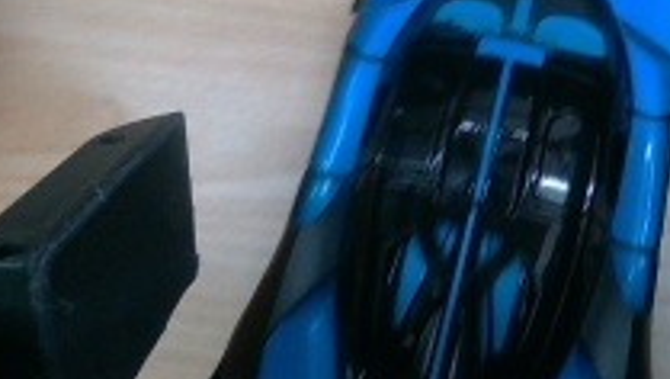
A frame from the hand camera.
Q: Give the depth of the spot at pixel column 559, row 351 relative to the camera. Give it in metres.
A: 0.098 m
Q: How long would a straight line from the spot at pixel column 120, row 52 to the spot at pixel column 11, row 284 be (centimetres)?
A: 11.4 cm
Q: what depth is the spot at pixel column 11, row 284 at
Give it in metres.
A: 0.065 m
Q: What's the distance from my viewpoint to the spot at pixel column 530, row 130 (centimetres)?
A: 10.1 cm
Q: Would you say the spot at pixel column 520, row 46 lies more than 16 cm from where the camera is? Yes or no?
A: no
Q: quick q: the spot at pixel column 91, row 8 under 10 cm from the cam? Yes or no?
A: no
